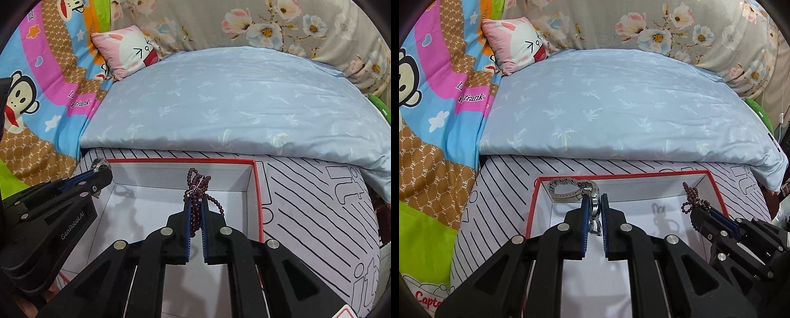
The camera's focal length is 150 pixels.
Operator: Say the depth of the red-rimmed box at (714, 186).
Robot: The depth is 152mm.
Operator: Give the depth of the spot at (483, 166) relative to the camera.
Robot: 249mm or so.
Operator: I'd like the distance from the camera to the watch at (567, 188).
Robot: It's 171mm away.
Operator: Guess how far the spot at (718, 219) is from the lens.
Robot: About 97mm.
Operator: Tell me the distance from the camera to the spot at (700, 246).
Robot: I'd say 150mm.
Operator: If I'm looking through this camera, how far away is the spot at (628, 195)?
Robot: The camera is 194mm from the spot at (628, 195).
